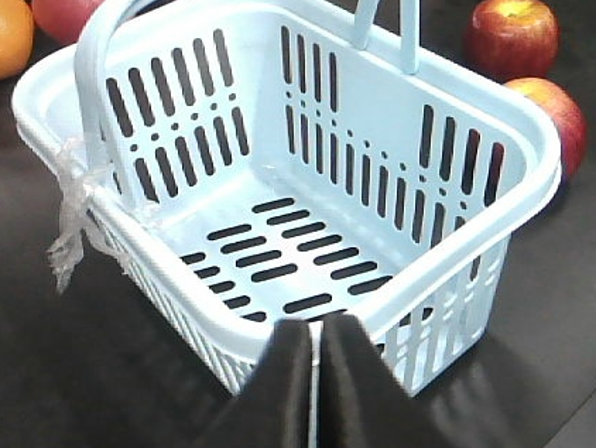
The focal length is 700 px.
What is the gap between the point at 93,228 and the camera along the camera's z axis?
0.387 metres

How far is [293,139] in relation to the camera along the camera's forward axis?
1.729 ft

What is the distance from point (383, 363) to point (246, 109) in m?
0.437

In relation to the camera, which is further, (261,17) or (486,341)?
(261,17)

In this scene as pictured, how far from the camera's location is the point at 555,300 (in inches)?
17.42

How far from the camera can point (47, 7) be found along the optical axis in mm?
652

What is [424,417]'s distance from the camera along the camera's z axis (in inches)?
3.29

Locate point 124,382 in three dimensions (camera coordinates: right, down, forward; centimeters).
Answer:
(-10.5, 9.7, 43.9)

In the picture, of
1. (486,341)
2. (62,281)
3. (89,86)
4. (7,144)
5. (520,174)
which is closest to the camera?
(89,86)

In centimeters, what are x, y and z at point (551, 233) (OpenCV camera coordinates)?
(17.5, 0.7, 48.0)

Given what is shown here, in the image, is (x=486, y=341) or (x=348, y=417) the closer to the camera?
(x=348, y=417)

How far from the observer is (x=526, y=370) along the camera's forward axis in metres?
0.411

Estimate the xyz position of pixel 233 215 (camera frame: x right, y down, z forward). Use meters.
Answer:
(-0.047, -0.006, 0.525)

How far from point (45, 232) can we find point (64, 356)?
0.121m

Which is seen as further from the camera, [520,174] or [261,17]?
[261,17]

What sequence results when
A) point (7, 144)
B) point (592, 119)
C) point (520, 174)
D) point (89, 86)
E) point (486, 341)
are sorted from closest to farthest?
point (89, 86)
point (520, 174)
point (486, 341)
point (592, 119)
point (7, 144)

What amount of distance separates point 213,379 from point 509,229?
21.0 cm

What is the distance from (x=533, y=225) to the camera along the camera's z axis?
48.7 centimetres

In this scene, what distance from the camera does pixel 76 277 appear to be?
50.3 centimetres

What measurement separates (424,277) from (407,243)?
0.588 feet

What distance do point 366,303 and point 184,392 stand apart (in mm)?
193

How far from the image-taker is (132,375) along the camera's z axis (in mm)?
442

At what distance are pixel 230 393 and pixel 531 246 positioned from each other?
224mm
